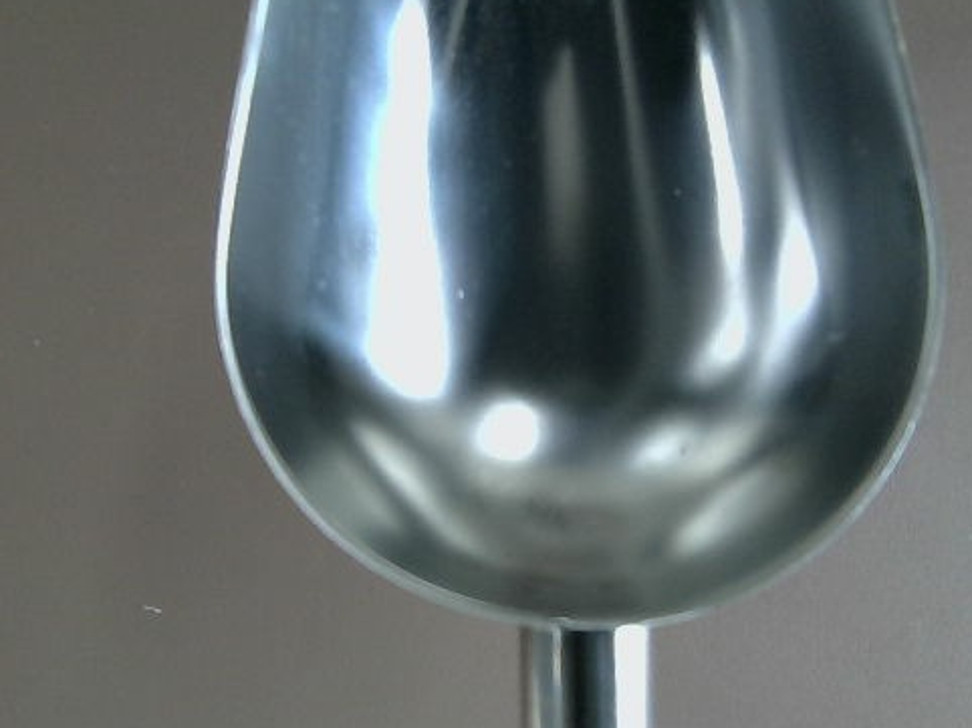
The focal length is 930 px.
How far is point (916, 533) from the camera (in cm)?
31.7
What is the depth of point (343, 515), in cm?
13.0
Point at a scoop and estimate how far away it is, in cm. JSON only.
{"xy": [577, 275], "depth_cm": 13.4}
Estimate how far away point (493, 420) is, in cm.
13.4
